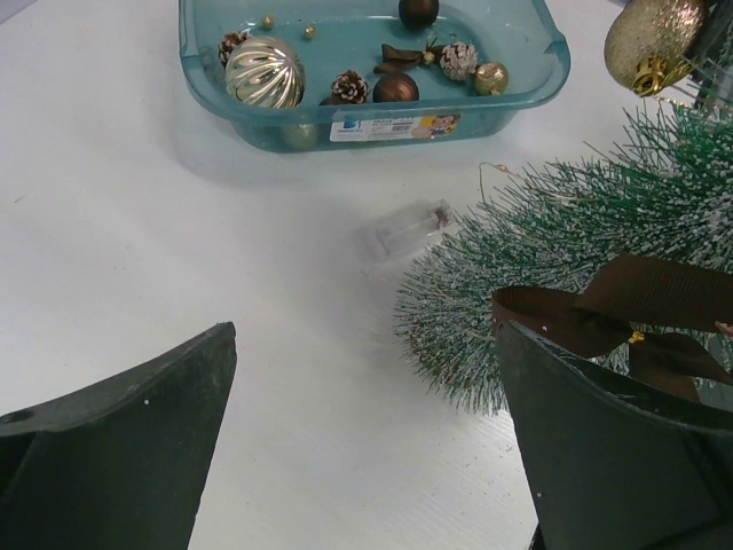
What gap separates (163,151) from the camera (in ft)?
1.458

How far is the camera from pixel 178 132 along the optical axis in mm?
455

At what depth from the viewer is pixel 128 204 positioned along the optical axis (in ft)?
1.370

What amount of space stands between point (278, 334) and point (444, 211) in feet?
0.649

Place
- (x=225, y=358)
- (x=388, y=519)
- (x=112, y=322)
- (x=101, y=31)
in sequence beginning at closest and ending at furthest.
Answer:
(x=225, y=358)
(x=388, y=519)
(x=112, y=322)
(x=101, y=31)

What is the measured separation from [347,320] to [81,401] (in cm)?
31.5

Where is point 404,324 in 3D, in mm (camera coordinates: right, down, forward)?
(30, 41, 395)

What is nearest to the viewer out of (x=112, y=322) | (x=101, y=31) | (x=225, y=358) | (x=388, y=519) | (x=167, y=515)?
(x=167, y=515)

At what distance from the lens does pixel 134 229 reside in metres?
0.408

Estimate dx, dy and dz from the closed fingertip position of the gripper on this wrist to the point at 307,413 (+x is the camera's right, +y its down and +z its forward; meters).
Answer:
(-0.049, 0.091, 0.212)

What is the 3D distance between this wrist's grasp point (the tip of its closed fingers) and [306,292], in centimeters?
25.9

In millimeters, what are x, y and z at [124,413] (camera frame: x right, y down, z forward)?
(-45, 25, 82)

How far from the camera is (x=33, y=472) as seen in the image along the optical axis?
0.197 ft

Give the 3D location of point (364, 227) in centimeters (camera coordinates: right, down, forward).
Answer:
(-0.5, -5.0, 43.5)

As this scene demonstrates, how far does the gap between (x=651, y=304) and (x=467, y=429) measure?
265mm

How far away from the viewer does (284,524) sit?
0.328 meters

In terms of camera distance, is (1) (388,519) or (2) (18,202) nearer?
(1) (388,519)

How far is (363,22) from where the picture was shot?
1.775 feet

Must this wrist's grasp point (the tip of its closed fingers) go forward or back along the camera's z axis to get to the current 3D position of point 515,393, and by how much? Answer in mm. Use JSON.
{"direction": "back", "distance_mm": 19}

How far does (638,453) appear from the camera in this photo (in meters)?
0.072

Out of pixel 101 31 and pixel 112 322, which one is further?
pixel 101 31

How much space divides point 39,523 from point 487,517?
34.7 cm

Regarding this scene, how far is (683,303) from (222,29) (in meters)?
0.502

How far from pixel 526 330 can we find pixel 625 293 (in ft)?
0.107

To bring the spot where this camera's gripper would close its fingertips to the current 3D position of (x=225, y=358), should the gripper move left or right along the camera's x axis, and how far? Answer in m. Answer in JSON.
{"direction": "left", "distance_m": 0.043}

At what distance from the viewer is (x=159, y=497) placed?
0.095 metres

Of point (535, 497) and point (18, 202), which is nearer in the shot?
point (535, 497)
